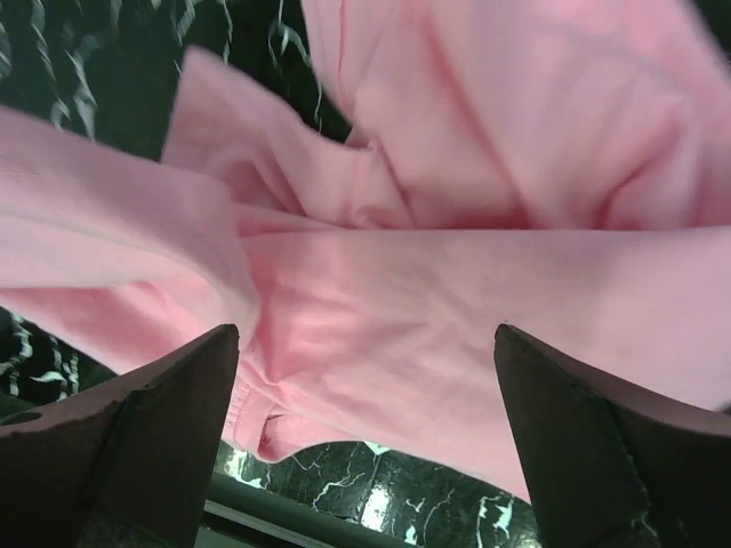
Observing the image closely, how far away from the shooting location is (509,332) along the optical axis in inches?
5.41

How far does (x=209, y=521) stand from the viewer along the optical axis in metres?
0.290

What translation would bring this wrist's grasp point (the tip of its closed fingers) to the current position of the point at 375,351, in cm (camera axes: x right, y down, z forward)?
(0.4, 1.5, 6.4)

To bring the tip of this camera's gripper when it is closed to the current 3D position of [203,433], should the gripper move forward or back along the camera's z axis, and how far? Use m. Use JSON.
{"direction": "back", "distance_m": 0.031}

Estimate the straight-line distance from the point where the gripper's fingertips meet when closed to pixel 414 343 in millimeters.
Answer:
65

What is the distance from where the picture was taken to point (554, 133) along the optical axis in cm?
19.6

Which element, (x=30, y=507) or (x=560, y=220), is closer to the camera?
(x=30, y=507)

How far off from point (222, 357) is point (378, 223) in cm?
10.8

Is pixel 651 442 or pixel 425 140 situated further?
pixel 425 140

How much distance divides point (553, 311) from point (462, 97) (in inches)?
4.05

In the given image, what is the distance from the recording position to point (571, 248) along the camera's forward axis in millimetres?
186

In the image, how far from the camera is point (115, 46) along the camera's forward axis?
228 millimetres

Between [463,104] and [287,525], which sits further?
[287,525]

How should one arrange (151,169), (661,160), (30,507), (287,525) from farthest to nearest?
(287,525) → (661,160) → (151,169) → (30,507)

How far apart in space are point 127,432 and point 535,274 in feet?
0.528

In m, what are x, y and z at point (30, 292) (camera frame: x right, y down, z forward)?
(-0.178, 0.007, 0.232)

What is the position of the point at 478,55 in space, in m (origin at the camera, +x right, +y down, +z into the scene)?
(0.046, -0.096, 0.190)

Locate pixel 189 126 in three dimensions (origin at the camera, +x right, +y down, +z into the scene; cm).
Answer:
(-9.2, -7.8, 22.6)

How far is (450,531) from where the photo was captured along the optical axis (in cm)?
26.3

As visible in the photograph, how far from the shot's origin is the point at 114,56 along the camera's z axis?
0.752 ft

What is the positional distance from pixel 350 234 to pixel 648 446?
0.149 meters

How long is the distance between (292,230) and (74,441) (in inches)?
6.09

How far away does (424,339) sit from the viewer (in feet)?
0.685

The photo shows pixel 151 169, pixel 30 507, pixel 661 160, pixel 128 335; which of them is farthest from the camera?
pixel 128 335

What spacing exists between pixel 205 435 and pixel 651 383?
0.648ft

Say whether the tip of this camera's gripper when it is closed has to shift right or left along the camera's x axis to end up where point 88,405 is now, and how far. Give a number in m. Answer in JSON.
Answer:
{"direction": "left", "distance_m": 0.051}

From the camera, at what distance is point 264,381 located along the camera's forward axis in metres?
0.225
